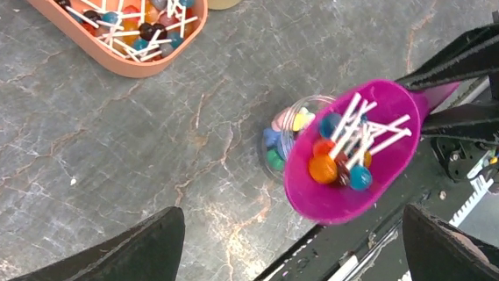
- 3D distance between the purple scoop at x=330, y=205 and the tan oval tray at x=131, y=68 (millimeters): 197
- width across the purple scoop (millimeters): 62
